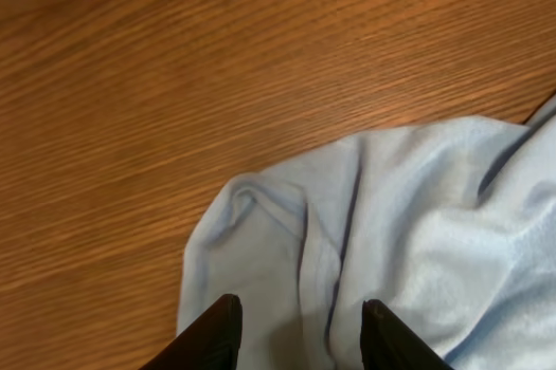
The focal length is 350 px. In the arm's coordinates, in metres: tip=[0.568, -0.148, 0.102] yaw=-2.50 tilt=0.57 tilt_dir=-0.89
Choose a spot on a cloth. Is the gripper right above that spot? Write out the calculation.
Cloth: at (462, 218)
Where the gripper would land: (307, 270)
Gap right in the picture ≈ 0.084 m
Gap up in the picture ≈ 0.030 m
Picture right, in the arm's axes = (cos(yaw), sin(yaw)) = (cos(-2.50), sin(-2.50)) = (-0.801, -0.598)
Picture up, in the arm's axes = (-sin(yaw), cos(yaw)) = (0.598, -0.801)
Move = gap right · picture right + gap up · picture up = 0.084 · (-0.801, -0.598) + 0.030 · (0.598, -0.801) = (-0.049, -0.074) m
Goal = tip + move = (0.568, -0.148) + (-0.049, -0.074) = (0.519, -0.222) m
Distance to move = √((-0.049)² + (-0.074)²) = 0.089 m
Lined up (within 0.02 m)? 0.089 ≥ 0.02, so no
